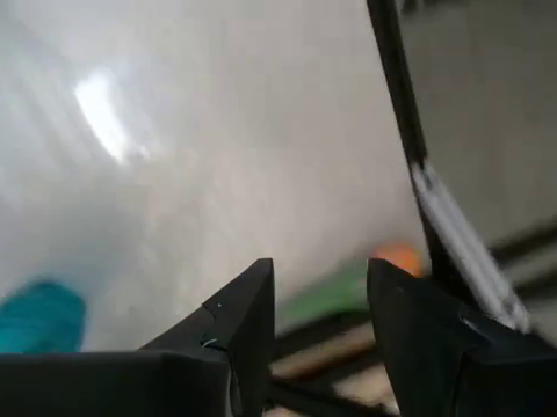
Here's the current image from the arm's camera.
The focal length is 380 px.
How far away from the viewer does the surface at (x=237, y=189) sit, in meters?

The camera is 0.319 m from the surface at (x=237, y=189).

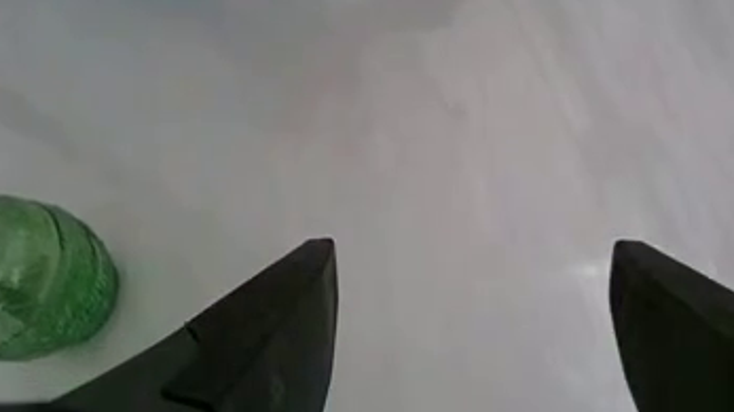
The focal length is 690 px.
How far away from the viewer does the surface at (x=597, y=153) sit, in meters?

The camera is 0.323 m from the surface at (x=597, y=153).

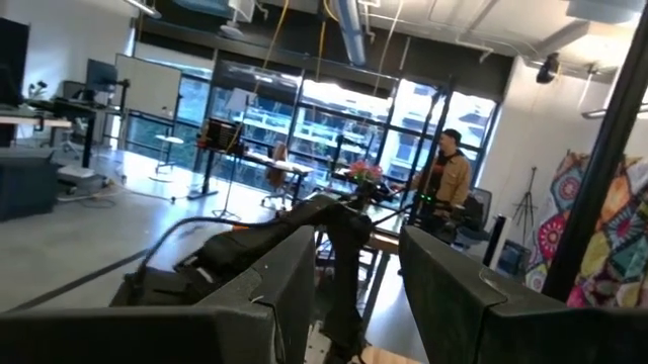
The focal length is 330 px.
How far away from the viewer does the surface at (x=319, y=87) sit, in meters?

The camera is 5.219 m from the surface at (x=319, y=87).

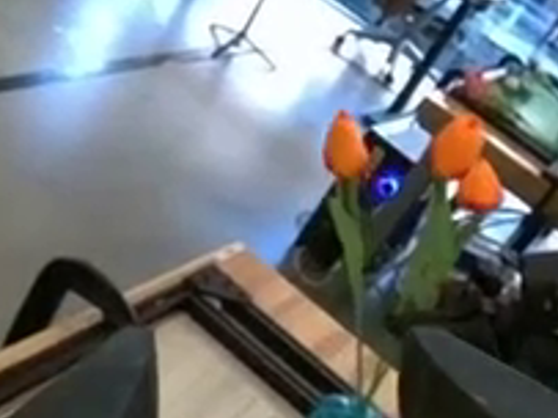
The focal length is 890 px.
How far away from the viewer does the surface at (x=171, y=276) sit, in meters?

The camera is 0.921 m from the surface at (x=171, y=276).

